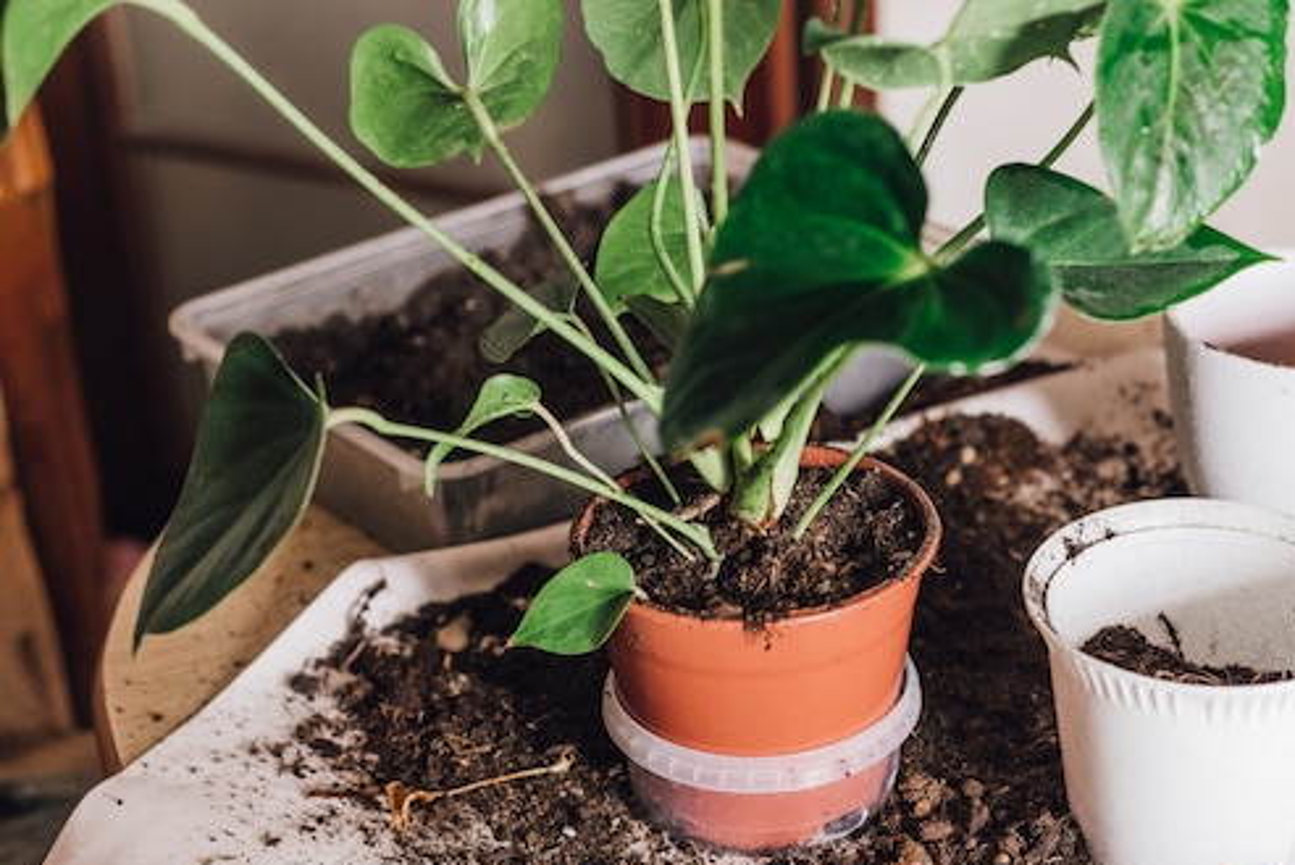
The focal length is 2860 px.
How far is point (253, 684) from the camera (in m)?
1.17
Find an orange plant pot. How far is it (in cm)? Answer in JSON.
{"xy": [773, 658], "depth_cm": 102.6}
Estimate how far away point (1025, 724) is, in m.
1.12
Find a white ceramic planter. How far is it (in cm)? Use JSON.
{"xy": [1204, 737], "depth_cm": 99.2}
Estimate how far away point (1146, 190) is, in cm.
90.6
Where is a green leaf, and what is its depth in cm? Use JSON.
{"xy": [836, 280], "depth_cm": 87.7}
